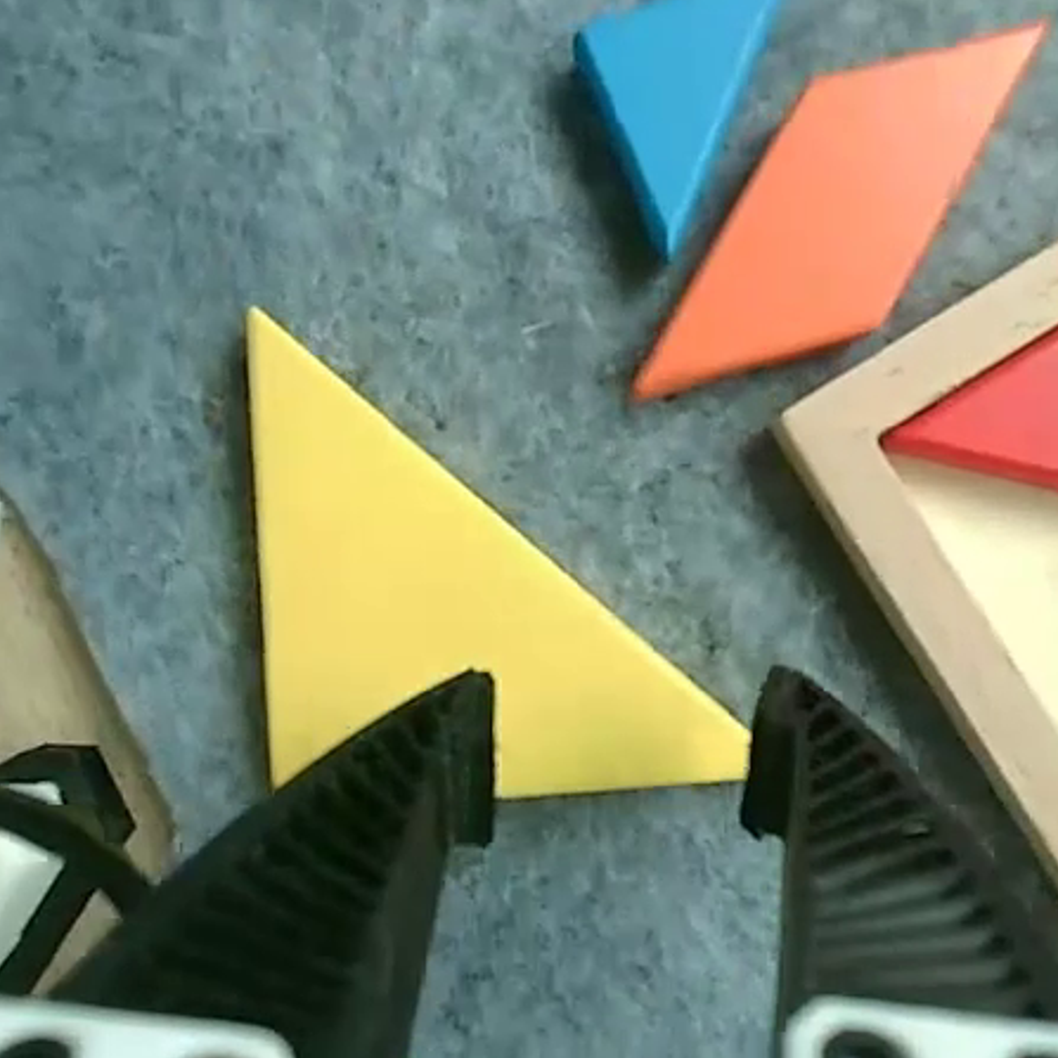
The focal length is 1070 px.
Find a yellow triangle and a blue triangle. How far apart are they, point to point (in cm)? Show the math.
Yellow triangle: at (401, 585), depth ≈ 14.7 cm
Blue triangle: at (668, 62), depth ≈ 14.4 cm
Difference in the image plane ≈ 7.9 cm
Depth difference = 14.7 - 14.4 = 0.3 cm
Total distance = √(difference in the image plane² + depth difference²) = √(7.9² + 0.3²) = 7.9 cm
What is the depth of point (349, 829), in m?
0.098
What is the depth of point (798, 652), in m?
0.147
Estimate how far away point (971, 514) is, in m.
0.145
